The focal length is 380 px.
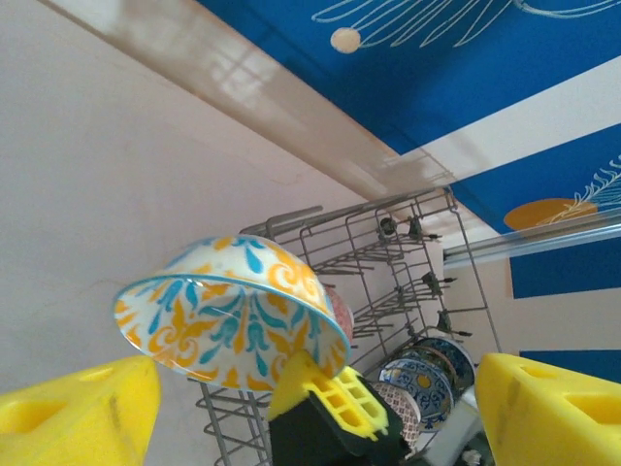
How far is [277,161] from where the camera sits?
2.057 ft

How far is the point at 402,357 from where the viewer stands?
2.014 ft

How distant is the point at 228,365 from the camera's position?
24.0 cm

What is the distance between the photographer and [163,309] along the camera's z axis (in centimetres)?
21.8

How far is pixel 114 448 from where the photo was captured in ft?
0.247

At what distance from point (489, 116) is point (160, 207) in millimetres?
468

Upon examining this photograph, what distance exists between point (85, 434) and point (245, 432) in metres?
0.460

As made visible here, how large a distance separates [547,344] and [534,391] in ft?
2.700

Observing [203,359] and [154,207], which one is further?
[154,207]

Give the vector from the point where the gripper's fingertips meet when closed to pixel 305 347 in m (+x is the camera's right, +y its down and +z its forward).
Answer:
(-0.005, 0.033, 0.134)

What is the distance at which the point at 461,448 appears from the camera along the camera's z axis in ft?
0.486

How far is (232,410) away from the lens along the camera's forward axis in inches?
18.51

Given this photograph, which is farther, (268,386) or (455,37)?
(455,37)

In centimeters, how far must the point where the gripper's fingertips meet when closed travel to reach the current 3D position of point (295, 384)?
11.8

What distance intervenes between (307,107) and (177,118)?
186 mm

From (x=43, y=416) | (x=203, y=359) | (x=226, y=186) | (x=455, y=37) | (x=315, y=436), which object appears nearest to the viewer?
(x=43, y=416)

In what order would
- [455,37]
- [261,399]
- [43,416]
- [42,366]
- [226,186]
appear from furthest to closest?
[226,186], [261,399], [455,37], [42,366], [43,416]

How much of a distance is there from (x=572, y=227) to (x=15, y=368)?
3.000ft

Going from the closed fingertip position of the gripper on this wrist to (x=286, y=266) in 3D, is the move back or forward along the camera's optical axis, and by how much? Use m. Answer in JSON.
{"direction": "forward", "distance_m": 0.082}

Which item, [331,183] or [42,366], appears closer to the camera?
[42,366]

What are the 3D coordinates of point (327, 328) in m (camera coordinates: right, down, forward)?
(0.009, 0.051, 0.204)

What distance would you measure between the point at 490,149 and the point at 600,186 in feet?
0.754

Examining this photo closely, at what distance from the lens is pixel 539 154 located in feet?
1.977

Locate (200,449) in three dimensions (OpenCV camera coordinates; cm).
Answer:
(-12.7, 25.0, 43.6)

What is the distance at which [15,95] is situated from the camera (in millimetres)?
398

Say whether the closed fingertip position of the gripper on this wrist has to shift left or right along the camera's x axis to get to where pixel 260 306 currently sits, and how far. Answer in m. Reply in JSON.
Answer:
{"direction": "left", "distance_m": 0.033}

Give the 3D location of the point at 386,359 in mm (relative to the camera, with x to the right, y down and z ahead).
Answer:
(128, 215, 644)
